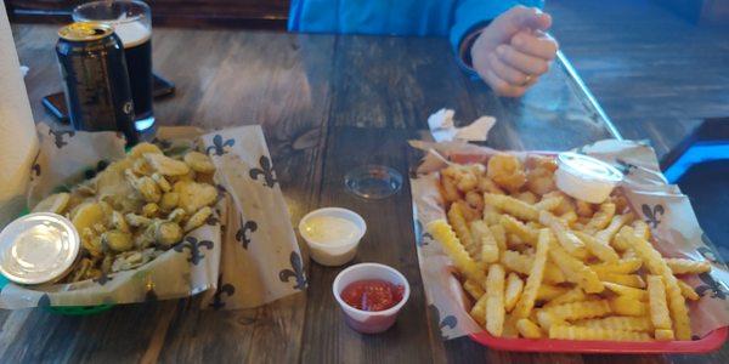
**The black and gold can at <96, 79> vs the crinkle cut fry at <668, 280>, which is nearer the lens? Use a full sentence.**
Comparing how far the black and gold can at <96, 79> and the crinkle cut fry at <668, 280> are from the camera, the nearer is the crinkle cut fry.

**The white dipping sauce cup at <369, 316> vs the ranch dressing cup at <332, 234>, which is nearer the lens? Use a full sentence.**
Comparing how far the white dipping sauce cup at <369, 316> and the ranch dressing cup at <332, 234> are from the camera, the nearer is the white dipping sauce cup.

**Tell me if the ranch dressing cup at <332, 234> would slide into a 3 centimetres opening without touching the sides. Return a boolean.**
false

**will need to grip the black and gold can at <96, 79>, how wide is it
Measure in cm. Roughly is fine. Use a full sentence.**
The breadth of the black and gold can at <96, 79> is about 6 centimetres.

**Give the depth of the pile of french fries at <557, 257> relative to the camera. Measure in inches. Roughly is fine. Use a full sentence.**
From the lens, the pile of french fries at <557, 257> is about 24 inches away.

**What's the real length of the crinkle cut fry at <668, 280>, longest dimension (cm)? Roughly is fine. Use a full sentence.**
The overall length of the crinkle cut fry at <668, 280> works out to 10 centimetres.

